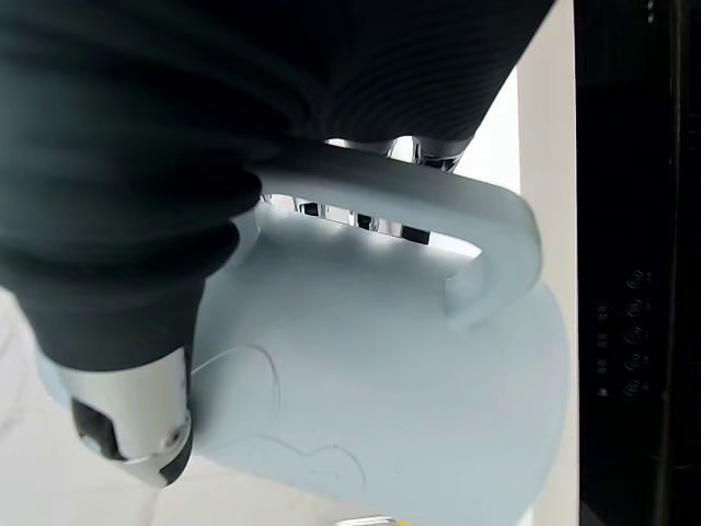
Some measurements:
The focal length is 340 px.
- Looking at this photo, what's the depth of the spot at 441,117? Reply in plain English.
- The depth of the spot at 441,117 is 74 millimetres.
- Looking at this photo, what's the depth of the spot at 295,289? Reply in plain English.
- The depth of the spot at 295,289 is 100 millimetres.
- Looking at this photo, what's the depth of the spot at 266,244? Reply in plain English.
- The depth of the spot at 266,244 is 103 millimetres.
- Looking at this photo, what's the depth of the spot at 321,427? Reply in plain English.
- The depth of the spot at 321,427 is 97 millimetres.
